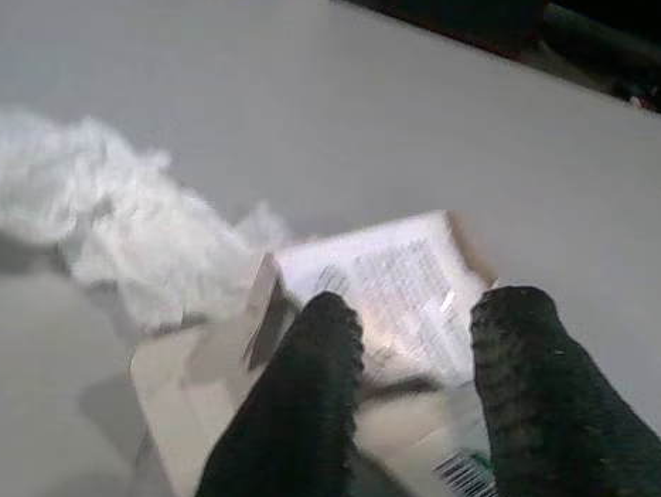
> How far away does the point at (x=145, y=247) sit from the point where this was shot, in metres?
~0.162 m
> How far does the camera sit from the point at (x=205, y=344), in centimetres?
~15.1 cm
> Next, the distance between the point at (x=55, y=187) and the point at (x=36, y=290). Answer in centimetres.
~2.9 cm
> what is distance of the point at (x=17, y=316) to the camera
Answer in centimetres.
~14.3 cm
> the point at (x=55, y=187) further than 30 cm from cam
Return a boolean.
False
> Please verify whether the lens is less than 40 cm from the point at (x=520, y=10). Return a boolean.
False
